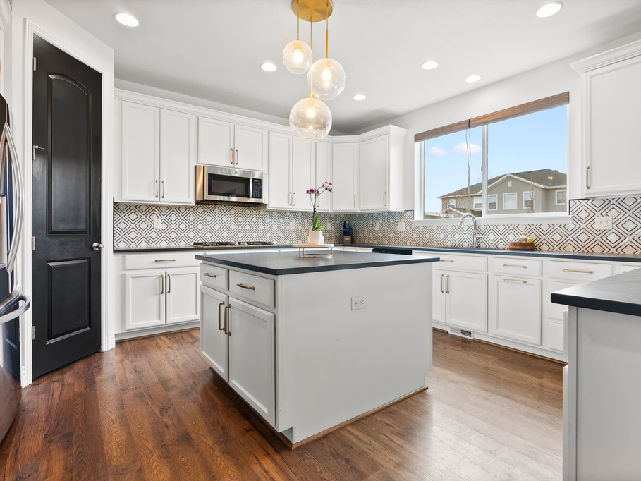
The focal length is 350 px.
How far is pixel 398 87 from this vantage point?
3.85m

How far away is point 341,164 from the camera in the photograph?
16.7ft

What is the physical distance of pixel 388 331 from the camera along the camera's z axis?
2062 millimetres

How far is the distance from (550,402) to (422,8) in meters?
2.74

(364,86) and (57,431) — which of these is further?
(364,86)

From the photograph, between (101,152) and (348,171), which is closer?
(101,152)

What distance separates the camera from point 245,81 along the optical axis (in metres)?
3.73

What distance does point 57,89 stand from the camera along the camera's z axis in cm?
258

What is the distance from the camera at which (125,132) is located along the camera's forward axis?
348cm

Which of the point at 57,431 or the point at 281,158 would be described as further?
the point at 281,158

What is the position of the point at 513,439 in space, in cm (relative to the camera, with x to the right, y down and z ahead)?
(96, 99, 171)

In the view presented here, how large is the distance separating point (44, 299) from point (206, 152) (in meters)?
2.16

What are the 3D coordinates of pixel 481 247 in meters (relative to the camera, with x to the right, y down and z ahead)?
(1.79, 0.07, 3.84)

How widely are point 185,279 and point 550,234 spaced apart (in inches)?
144

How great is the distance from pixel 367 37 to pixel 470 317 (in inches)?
105

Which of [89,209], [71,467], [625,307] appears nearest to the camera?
[625,307]

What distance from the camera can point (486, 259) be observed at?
3.21 metres

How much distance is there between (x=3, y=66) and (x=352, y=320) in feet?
8.92

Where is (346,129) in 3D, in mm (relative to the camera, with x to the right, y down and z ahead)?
(420, -1780, 5556)

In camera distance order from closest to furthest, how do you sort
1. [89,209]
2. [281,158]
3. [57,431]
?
[57,431], [89,209], [281,158]

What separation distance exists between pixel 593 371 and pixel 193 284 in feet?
11.4

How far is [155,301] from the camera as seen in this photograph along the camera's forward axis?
11.3ft

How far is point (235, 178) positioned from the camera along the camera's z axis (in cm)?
416
